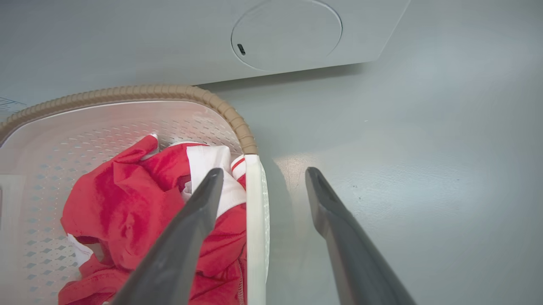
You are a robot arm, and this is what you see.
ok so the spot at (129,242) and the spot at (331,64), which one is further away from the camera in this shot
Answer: the spot at (331,64)
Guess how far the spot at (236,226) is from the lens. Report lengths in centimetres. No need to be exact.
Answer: about 20 cm
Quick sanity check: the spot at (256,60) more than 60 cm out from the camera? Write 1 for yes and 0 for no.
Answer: 0
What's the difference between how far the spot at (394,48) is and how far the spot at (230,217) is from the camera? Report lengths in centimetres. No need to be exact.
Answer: about 8 cm
